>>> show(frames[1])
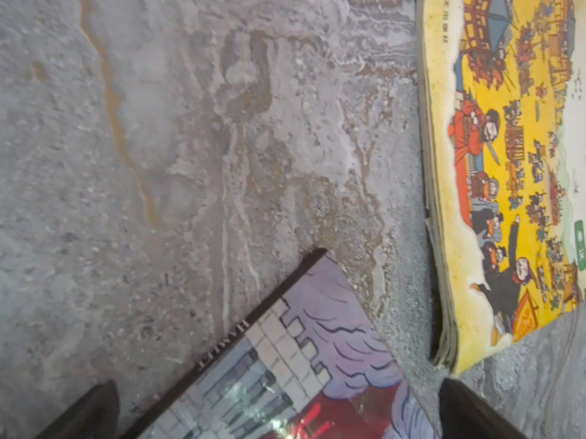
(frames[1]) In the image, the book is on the right.
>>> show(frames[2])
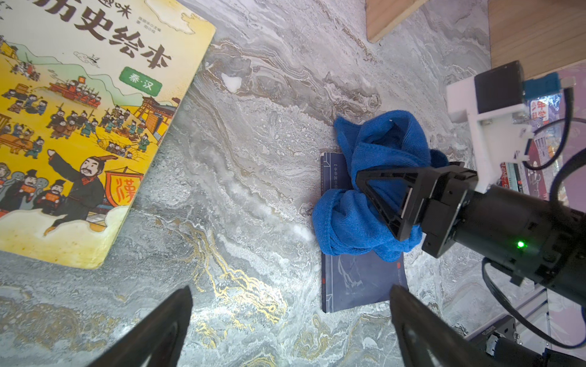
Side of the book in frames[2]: left.
